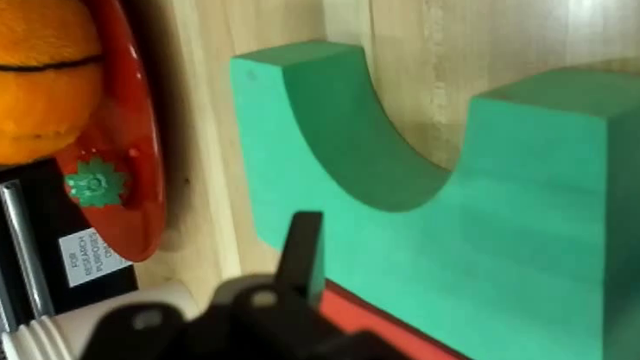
Query: Is it the case that the spot at (x=147, y=159) is closer to the camera than the spot at (x=331, y=270)? (yes/no)
Result: no
Query: Is it the case that the spot at (x=58, y=318) is closer to the camera than the spot at (x=55, y=234)? (yes/no)
Result: yes
Query: Is it the case that the spot at (x=560, y=52) is closer to the camera than the spot at (x=26, y=4)? (yes/no)
Result: yes
